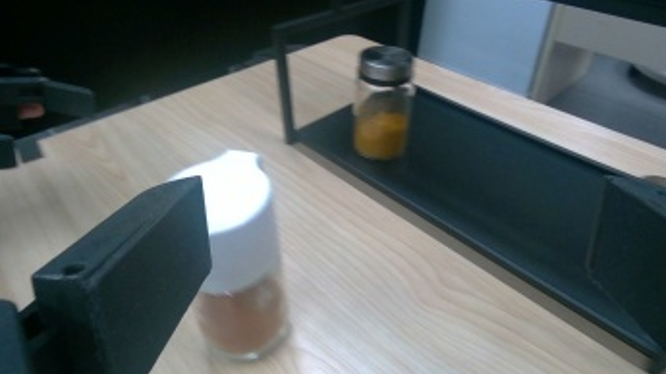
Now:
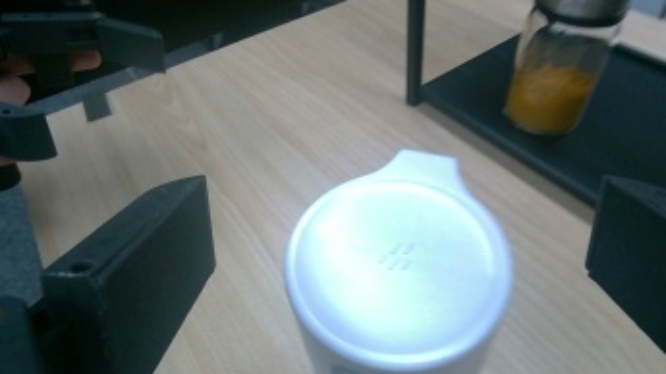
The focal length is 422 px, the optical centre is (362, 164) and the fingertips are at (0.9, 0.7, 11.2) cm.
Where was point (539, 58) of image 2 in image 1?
[367, 107]
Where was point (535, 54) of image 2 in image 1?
[364, 105]
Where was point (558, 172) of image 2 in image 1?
[384, 183]
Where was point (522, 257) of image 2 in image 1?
[353, 239]
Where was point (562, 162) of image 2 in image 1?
[385, 177]
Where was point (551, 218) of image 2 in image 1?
[376, 214]
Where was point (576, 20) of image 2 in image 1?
[382, 82]
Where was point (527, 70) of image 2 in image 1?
[361, 115]
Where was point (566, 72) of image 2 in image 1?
[385, 116]
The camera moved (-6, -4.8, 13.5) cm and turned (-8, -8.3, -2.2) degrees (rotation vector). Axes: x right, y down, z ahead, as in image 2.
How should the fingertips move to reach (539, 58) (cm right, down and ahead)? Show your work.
In image 1: (367, 107)
Lens distortion: small
Corrected for the turn = (367, 107) rotated by (8, 8.3, 2.2) degrees = (433, 46)
Shift in x = 433 - 539 = -106 px
Pixels from centre = 433 - 362 = 71 px
Depth = (focal length * move right - pixels from centre * move ahead) / shift = (422 * (-6) - 71 * 13.5) / (-106) = (-2532 - 958.5) / (-106) = -3490.5 / (-106) = 32.9 cm
Right of the camera = (x - centre x) * depth / focal length = (539 - 362) * 32.9 / 422 = 13.8 cm
Down from the camera = (y - centre y) * depth / focal length = (58 - 164) * 32.9 / 422 = -8.3 cm
From the fingertips = (right, down, depth) - fingertips = (13.8, -8.3, 32.9) - (0.9, 0.7, 11.2) = (12.9, -9.0, 21.7) cm
If I closed now, would that point be between the fingertips? no
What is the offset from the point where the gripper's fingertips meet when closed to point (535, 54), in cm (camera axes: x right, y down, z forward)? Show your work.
In image 1: (364, 105)
Lens distortion: small
Corrected for the turn = (364, 105) rotated by (8, 8.3, 2.2) degrees = (430, 43)
Shift in x = 430 - 535 = -105 px
Pixels from centre = 430 - 362 = 68 px
Depth = (focal length * move right - pixels from centre * move ahead) / shift = (422 * (-6) - 68 * 13.5) / (-105) = (-2532 - 918) / (-105) = -3450 / (-105) = 32.9 cm
Right of the camera = (x - centre x) * depth / focal length = (535 - 362) * 32.9 / 422 = 13.5 cm
Down from the camera = (y - centre y) * depth / focal length = (54 - 164) * 32.9 / 422 = -8.6 cm
From the fingertips = (right, down, depth) - fingertips = (13.5, -8.6, 32.9) - (0.9, 0.7, 11.2) = (12.6, -9.3, 21.7) cm
If I closed now, would that point be between the fingertips? no
